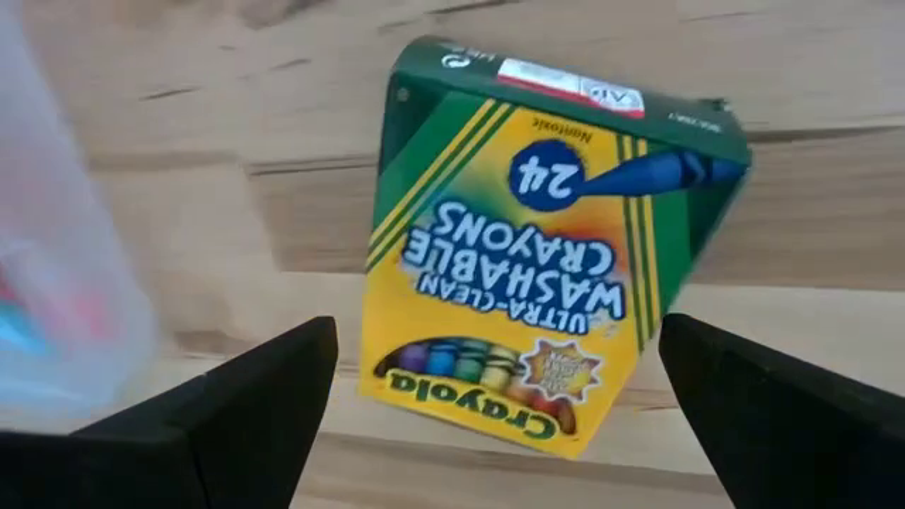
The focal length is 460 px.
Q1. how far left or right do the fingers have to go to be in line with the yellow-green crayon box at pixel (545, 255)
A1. 0.7 cm to the right

